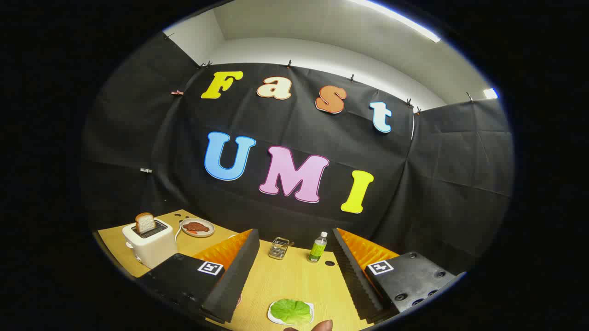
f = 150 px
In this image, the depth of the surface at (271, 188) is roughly 82.4 centimeters.
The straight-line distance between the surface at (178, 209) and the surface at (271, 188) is 76.3 centimeters.
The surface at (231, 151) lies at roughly 82.8 centimeters from the camera.
